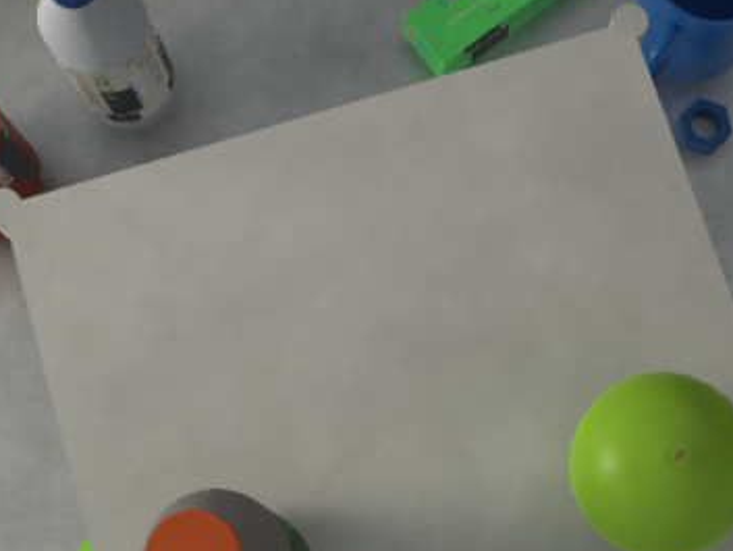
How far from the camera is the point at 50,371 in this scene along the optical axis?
2.198ft

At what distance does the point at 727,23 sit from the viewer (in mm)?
917

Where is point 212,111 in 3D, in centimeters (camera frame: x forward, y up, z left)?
(102.3, 11.2, 10.4)

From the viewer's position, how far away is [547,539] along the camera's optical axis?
643 mm

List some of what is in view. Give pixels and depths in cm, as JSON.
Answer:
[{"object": "nut", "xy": [711, 113], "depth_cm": 99.4}]

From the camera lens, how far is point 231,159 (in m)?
0.69

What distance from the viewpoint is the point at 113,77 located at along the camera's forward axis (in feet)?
3.05

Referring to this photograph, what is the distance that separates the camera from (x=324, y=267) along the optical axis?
675 mm

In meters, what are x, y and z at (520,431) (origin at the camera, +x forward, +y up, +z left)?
(0.654, -0.069, -0.068)

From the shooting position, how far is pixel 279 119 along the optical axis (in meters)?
1.02

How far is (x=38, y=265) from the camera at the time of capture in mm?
681
